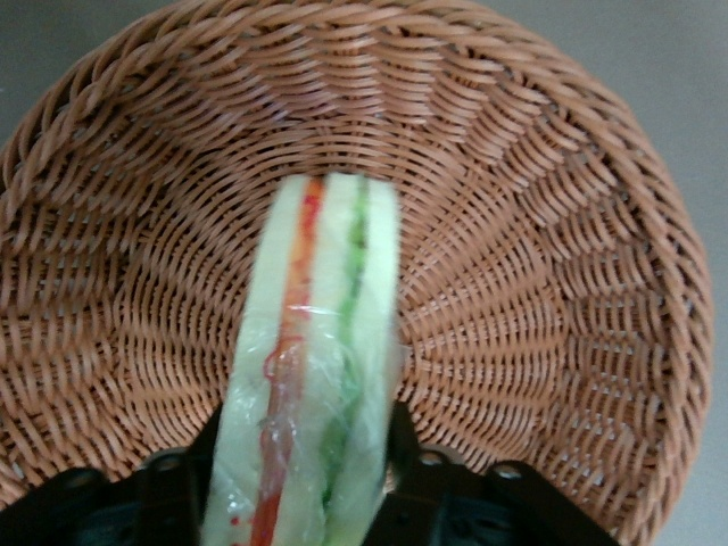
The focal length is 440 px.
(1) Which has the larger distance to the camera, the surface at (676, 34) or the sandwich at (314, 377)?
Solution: surface at (676, 34)
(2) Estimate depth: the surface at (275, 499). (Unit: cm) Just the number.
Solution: 12.6
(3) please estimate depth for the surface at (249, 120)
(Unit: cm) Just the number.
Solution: 18.6
